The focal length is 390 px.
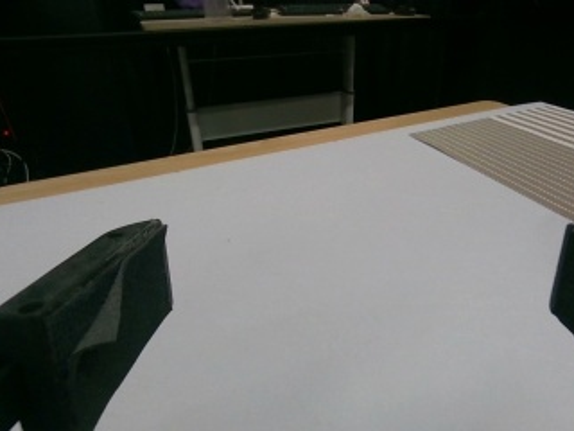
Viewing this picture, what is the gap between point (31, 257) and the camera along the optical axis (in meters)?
0.323

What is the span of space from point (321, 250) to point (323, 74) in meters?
1.654

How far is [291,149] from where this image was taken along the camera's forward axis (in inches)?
19.28

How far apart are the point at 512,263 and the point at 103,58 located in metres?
1.585

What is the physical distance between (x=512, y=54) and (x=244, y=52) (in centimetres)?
103.8

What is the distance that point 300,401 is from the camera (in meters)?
0.198

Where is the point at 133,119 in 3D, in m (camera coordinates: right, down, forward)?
(-0.608, -0.383, 1.609)

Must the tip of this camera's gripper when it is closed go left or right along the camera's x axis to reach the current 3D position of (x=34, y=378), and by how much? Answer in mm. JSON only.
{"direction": "left", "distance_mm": 55}

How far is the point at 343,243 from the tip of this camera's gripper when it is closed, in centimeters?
20.5

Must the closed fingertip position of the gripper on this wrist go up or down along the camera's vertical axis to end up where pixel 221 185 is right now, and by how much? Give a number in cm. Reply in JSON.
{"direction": "up", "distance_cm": 3.9}

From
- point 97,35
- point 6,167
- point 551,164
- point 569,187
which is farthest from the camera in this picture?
point 6,167

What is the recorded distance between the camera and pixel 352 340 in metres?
0.230

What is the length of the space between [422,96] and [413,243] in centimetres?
142.5

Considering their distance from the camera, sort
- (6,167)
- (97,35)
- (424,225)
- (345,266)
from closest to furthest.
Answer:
(345,266) < (424,225) < (97,35) < (6,167)

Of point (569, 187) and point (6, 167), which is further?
point (6, 167)

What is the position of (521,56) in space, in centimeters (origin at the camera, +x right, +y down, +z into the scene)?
(72.3, -49.2, 113.9)

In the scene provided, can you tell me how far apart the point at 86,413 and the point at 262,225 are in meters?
0.282

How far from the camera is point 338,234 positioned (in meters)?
0.325

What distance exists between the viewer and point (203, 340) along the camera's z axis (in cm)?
23.7

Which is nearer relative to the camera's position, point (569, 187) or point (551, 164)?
point (569, 187)

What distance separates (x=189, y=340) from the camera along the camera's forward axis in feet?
0.779

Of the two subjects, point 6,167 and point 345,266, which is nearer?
point 345,266

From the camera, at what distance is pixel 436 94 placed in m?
1.432

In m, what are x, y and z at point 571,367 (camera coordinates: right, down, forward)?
(0.158, 0.085, 0.202)

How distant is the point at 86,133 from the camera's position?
5.297ft

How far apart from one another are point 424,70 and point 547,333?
59.91 inches

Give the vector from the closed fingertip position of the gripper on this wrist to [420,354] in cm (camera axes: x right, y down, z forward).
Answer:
(5.7, 7.2, 10.5)
